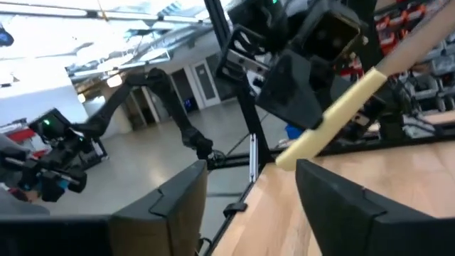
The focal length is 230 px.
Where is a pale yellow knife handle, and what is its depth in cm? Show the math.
Pixel: (315, 139)
Endpoints: (284, 168), (382, 74)
Size in pixels = √((382 - 284)² + (168 - 74)²) = 136 px
Real size ≈ 9.8 cm
Depth = focal length × real size / size in pixels = 230 × 9.8 / 136 = 16.6 cm
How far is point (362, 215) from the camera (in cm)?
6.0
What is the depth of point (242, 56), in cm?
22.5
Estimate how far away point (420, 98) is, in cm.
181.1
